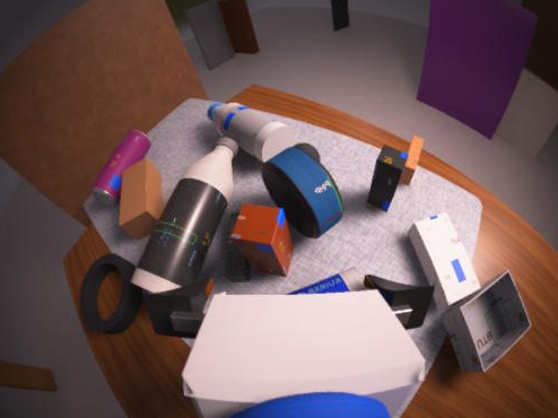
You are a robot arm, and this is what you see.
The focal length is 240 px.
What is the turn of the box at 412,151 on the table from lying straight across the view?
57 degrees

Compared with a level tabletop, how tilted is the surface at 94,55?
90 degrees

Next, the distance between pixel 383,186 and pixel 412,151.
8 cm

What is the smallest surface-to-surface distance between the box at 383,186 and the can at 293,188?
5 cm

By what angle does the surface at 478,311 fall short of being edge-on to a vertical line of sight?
90 degrees

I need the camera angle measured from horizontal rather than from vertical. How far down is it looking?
56 degrees

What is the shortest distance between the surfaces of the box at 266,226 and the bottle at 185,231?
5 cm

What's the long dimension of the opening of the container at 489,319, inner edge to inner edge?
7 cm

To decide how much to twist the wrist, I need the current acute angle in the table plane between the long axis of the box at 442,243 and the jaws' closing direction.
79 degrees

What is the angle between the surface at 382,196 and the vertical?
0 degrees

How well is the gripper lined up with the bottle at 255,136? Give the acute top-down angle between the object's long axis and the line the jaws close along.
48 degrees

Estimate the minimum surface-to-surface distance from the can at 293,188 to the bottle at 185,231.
4 cm

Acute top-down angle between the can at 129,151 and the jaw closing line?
77 degrees

